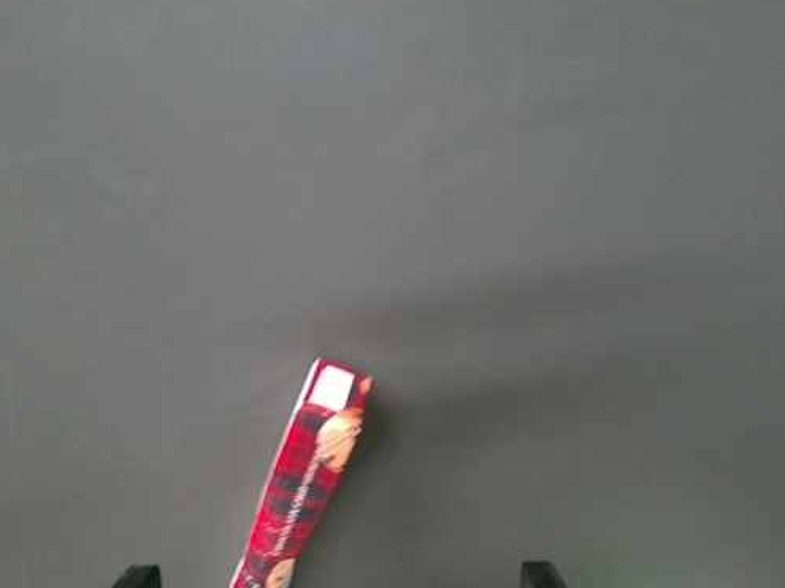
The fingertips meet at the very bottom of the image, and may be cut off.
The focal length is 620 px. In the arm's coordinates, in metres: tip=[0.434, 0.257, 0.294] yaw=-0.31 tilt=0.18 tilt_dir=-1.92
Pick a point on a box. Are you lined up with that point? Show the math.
Box: pixel (286, 523)
Where the gripper would land: (365, 285)
Error right in the picture ≈ -0.062 m
Error up in the picture ≈ -0.162 m
Picture right, in the arm's axes = (cos(yaw), sin(yaw)) = (cos(-0.31), sin(-0.31)) = (0.952, -0.305)
Picture up, in the arm's axes = (-sin(yaw), cos(yaw)) = (0.305, 0.952)
Move = error right × picture right + error up × picture up = -0.062 × (0.952, -0.305) + (-0.162) × (0.305, 0.952) = (-0.108, -0.135) m
New position = tip + move = (0.434, 0.257) + (-0.108, -0.135) = (0.326, 0.122) m
Length of the move = √((-0.108)² + (-0.135)²) = 0.173 m
Lined up (within 0.02 m)? 0.173 ≥ 0.02, so no
